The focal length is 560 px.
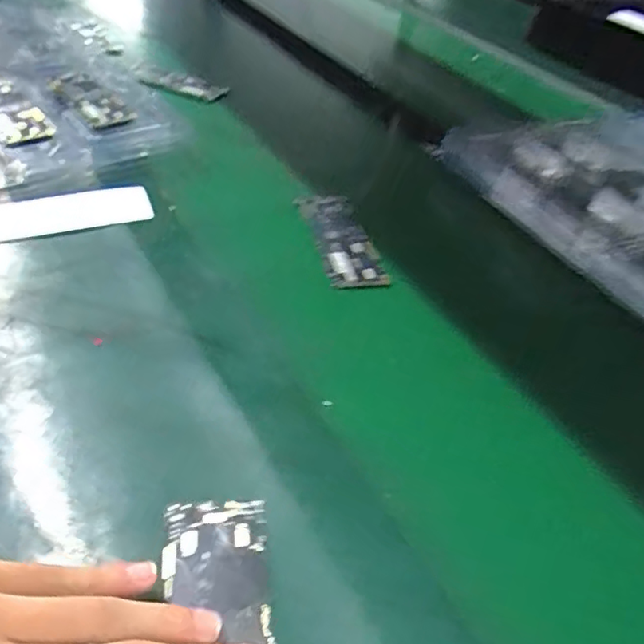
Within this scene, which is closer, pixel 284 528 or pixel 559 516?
pixel 284 528

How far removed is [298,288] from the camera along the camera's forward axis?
15.75 inches

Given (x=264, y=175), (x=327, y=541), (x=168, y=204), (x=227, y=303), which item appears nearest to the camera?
(x=327, y=541)

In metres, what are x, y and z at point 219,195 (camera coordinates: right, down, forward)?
(-0.086, -0.105, 0.480)

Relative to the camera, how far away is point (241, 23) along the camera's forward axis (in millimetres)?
892

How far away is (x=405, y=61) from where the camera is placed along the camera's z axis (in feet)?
3.360

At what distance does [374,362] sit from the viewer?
35.3cm

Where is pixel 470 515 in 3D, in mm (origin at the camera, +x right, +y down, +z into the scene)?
(74, 98, 280)

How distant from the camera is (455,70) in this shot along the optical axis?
35.78 inches

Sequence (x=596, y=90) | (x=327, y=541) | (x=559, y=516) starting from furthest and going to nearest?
(x=596, y=90) → (x=559, y=516) → (x=327, y=541)

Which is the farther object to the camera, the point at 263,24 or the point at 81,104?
the point at 263,24

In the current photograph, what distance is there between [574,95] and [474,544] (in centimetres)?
76.9

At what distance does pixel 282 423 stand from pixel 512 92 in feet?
2.419

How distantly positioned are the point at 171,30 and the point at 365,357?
80.8 cm

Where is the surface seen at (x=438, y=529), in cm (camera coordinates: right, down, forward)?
(5.7, 10.1, 27.0)

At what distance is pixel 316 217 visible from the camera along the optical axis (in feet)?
1.562

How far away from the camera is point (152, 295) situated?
36.1 cm

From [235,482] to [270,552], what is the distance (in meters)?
0.040

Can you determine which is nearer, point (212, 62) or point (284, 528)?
point (284, 528)

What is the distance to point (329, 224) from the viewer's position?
1.540ft

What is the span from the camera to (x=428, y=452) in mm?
311

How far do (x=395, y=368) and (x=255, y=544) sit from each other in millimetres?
146

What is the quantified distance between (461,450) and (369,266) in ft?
0.560
